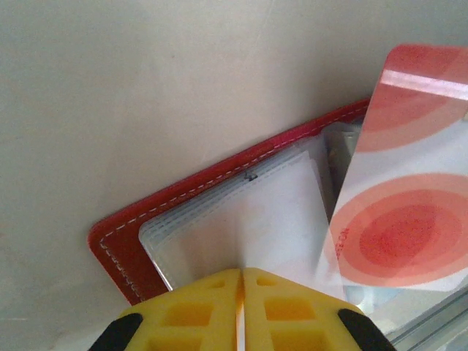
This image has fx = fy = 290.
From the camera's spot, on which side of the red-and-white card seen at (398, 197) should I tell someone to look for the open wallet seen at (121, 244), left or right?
Left.

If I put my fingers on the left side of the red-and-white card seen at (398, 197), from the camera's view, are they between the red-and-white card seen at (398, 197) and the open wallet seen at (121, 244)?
Yes.

